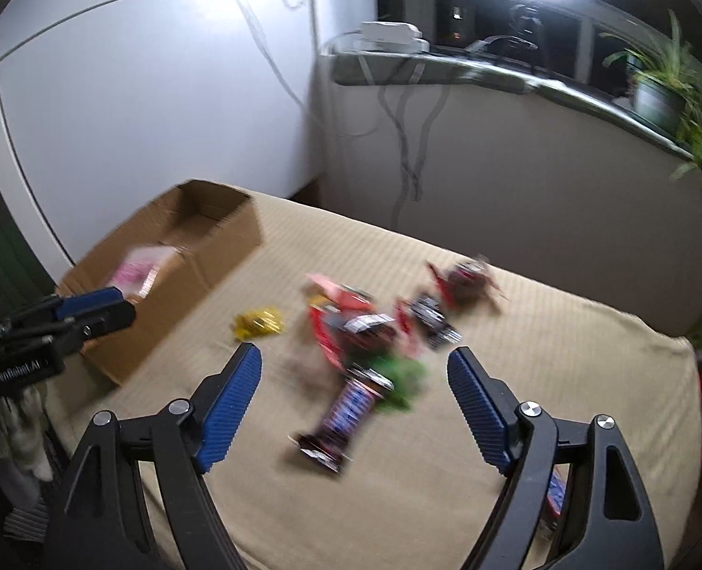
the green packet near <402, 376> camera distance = 9 inches.
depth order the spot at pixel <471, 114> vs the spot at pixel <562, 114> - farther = The spot at pixel <471, 114>.
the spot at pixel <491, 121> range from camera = 17 inches.
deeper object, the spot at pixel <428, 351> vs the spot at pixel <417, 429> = The spot at pixel <428, 351>.
